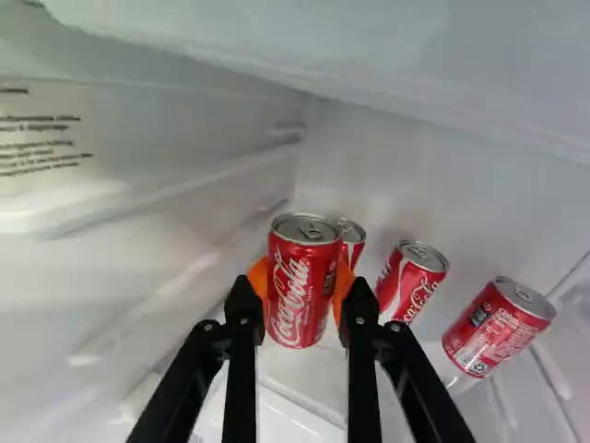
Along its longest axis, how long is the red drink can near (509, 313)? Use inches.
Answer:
4.3 inches, roughly.
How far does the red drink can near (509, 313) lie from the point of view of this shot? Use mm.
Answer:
It's roughly 197 millimetres from the lens.
